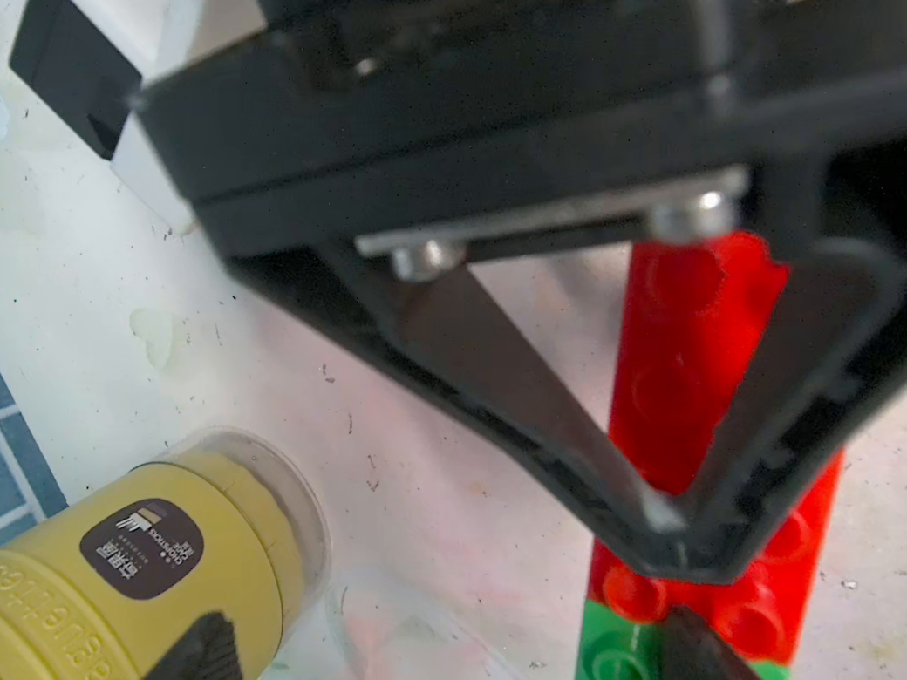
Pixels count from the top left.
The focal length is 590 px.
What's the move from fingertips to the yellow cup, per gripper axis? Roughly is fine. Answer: The yellow cup is 0.13 m to the left, 0.08 m down and 0.05 m forward.
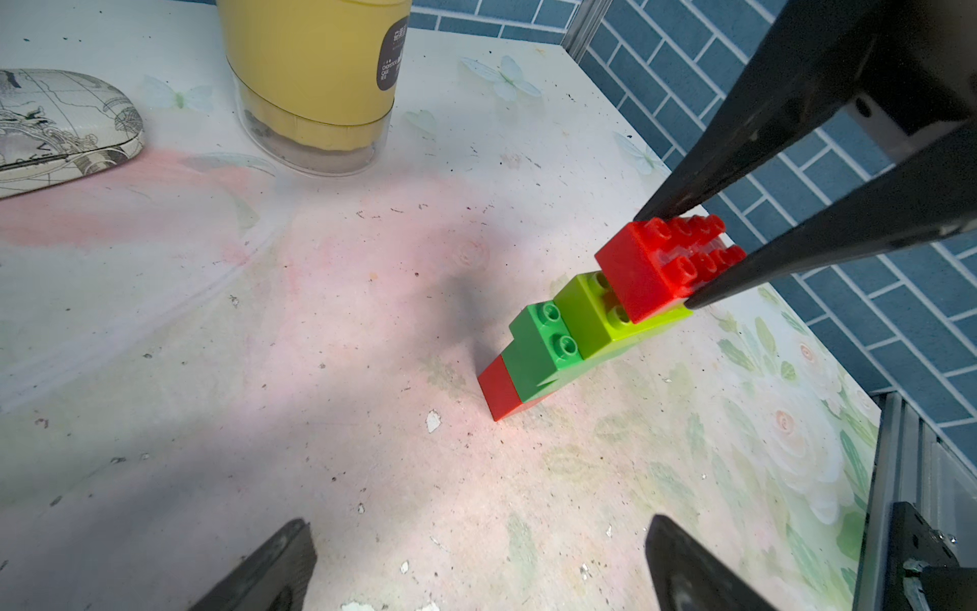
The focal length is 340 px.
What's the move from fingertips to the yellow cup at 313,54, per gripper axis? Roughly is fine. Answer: The yellow cup is 0.09 m to the left, 0.13 m up and 0.17 m forward.
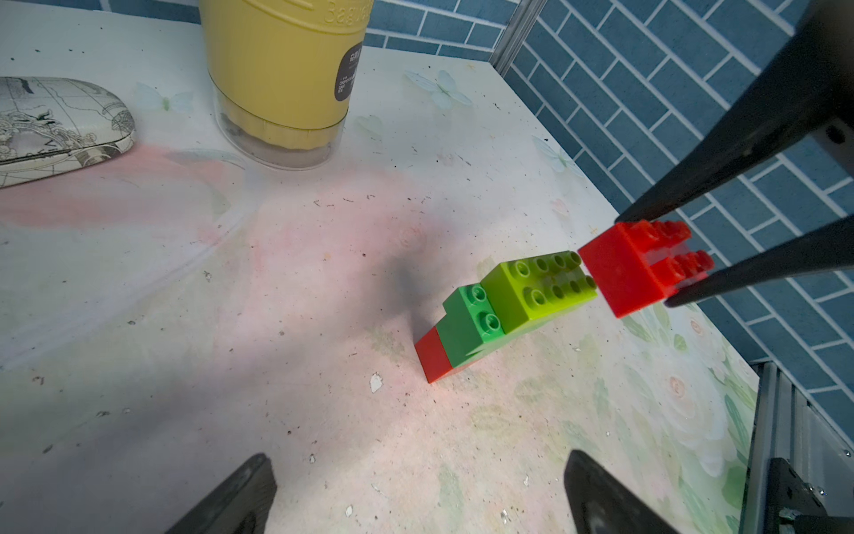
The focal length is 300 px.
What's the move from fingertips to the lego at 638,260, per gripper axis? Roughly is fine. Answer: The lego at 638,260 is 0.08 m to the right, 0.05 m up and 0.04 m forward.
